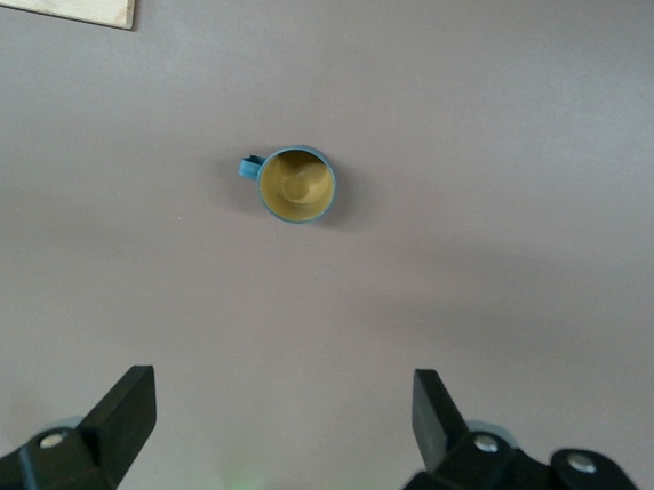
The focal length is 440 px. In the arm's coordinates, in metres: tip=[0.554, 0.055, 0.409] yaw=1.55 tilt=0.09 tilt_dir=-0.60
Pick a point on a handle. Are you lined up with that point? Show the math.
Handle: at (249, 167)
Going straight down, the gripper lands at: (318, 213)
Error right in the picture ≈ -0.073 m
Error up in the picture ≈ 0.054 m
Picture right, in the arm's axes = (cos(yaw), sin(yaw)) = (cos(1.55), sin(1.55)) = (0.021, 1.000)
Picture up, in the arm's axes = (-sin(yaw), cos(yaw)) = (-1.000, 0.021)
Move = error right * picture right + error up * picture up = -0.073 * (0.021, 1.000) + 0.054 * (-1.000, 0.021) = (-0.056, -0.072) m
New position = tip + move = (0.554, 0.055) + (-0.056, -0.072) = (0.498, -0.017) m
Distance to move = sqrt((-0.056)^2 + (-0.072)^2) = 0.091 m
Lined up (within 0.02 m)? 0.091 >= 0.02, so no
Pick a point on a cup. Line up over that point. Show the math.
Cup: at (295, 178)
Going straight down, the gripper lands at: (318, 213)
Error right in the picture ≈ -0.031 m
Error up in the picture ≈ 0.033 m
Picture right, in the arm's axes = (cos(yaw), sin(yaw)) = (cos(1.55), sin(1.55)) = (0.021, 1.000)
Picture up, in the arm's axes = (-sin(yaw), cos(yaw)) = (-1.000, 0.021)
Move = error right * picture right + error up * picture up = -0.031 * (0.021, 1.000) + 0.033 * (-1.000, 0.021) = (-0.034, -0.030) m
New position = tip + move = (0.554, 0.055) + (-0.034, -0.030) = (0.520, 0.025) m
Distance to move = sqrt((-0.034)^2 + (-0.030)^2) = 0.045 m
Lined up before the move (within 0.02 m)? 0.045 >= 0.02, so no
